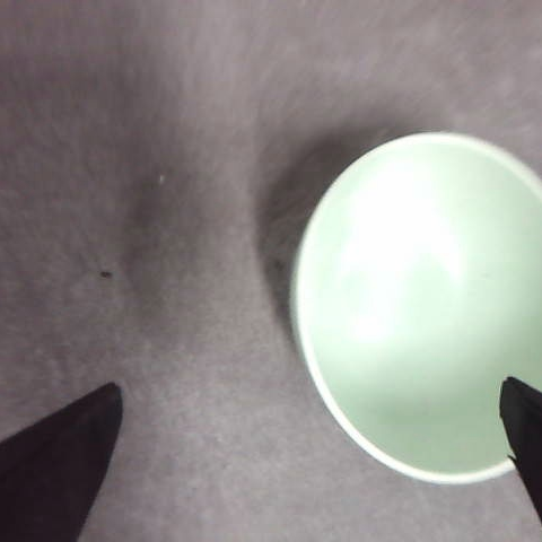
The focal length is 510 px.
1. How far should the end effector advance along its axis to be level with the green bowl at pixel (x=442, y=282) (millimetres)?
About 145 millimetres.
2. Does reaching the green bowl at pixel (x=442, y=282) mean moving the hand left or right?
Right, no doubt.
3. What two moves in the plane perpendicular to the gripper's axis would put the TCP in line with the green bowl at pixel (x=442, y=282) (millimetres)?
Move the gripper 67 millimetres right and 29 millimetres down.
